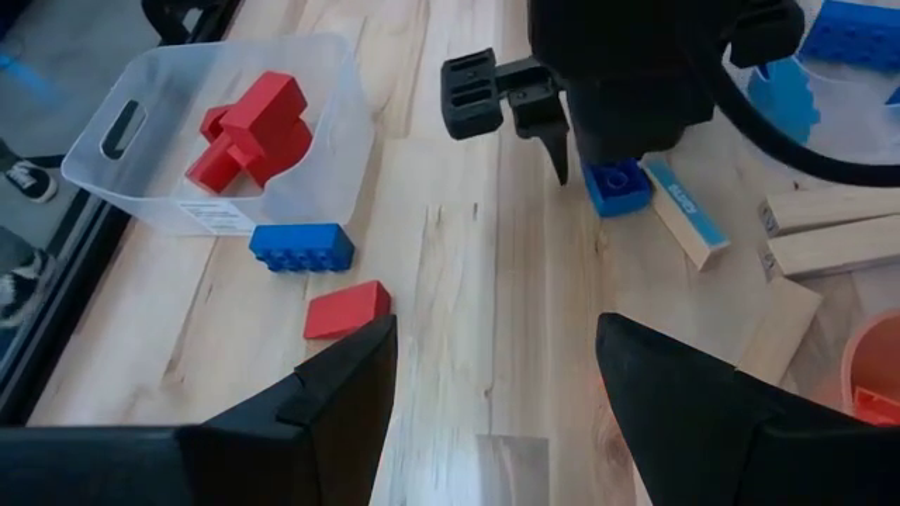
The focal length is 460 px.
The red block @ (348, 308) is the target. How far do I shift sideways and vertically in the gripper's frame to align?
Left 8.0 centimetres, then down 7.7 centimetres
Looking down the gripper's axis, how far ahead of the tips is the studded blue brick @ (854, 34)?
25.8 centimetres
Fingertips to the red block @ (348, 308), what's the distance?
20.3 centimetres
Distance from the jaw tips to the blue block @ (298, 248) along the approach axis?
19.6 centimetres
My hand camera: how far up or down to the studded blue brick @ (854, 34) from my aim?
Up 9.5 centimetres
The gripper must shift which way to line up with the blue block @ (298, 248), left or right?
Left
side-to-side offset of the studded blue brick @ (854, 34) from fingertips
Right 27.1 centimetres
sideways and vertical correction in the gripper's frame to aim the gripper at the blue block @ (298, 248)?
Left 11.7 centimetres, then down 4.4 centimetres
